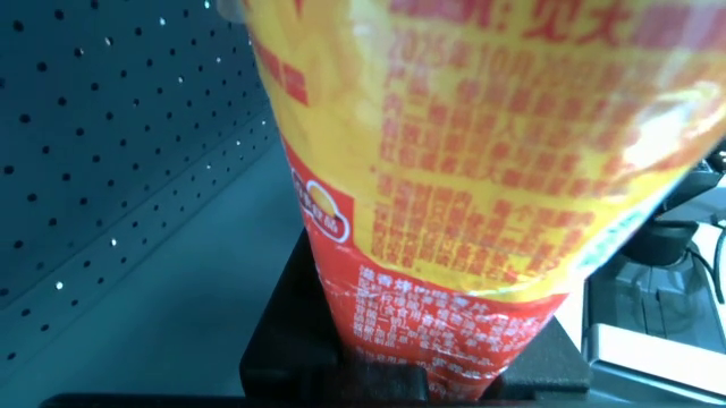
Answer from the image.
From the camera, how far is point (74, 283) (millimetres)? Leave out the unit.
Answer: 299
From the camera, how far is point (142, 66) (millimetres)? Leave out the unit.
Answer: 294
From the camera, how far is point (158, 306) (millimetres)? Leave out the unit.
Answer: 332
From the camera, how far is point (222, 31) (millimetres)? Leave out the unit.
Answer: 357
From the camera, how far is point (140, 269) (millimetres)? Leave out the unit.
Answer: 354
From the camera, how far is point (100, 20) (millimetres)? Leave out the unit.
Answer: 254
